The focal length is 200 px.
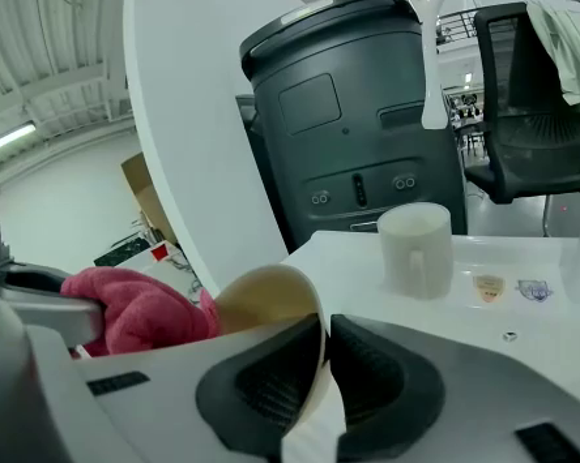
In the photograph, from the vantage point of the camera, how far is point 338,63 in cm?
37.8

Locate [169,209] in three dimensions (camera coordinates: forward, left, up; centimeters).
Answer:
(50.7, 32.7, 5.6)

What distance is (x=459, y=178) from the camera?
0.40m

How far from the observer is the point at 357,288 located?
0.877ft

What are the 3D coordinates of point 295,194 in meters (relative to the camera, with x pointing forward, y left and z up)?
(0.594, -0.016, 0.110)

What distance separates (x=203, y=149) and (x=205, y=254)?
0.834ft

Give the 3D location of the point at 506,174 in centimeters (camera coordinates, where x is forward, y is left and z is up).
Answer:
(39.2, -67.9, 17.7)

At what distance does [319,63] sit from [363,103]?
0.517ft

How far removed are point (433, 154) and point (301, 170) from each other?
355mm

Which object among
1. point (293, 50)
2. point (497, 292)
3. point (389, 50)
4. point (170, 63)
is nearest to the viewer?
point (497, 292)

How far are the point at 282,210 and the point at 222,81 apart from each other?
434 millimetres

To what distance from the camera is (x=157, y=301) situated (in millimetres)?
126

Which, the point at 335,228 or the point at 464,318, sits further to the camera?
the point at 335,228

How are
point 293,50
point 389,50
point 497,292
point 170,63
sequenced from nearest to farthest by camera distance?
point 497,292, point 389,50, point 170,63, point 293,50

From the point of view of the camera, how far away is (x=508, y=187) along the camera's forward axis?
39.4cm

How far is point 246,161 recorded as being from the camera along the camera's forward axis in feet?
1.75

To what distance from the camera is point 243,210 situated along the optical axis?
0.54m

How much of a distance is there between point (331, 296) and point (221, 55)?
663 millimetres

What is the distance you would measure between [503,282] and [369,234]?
0.23m

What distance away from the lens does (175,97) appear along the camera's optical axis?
0.39 m

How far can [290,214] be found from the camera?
64.9 cm

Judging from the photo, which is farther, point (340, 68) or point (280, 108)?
point (280, 108)

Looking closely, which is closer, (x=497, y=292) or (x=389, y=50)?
(x=497, y=292)
